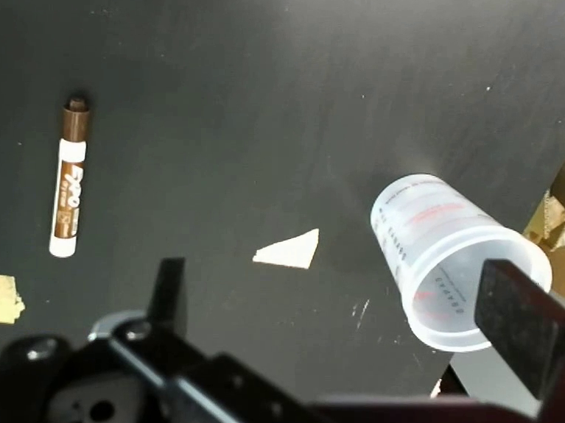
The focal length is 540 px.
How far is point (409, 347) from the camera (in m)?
0.515
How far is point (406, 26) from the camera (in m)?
0.364
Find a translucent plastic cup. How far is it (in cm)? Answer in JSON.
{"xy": [423, 238], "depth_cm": 35.3}
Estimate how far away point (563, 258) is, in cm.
107.6
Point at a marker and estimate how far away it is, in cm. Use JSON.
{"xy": [69, 179], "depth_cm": 38.3}
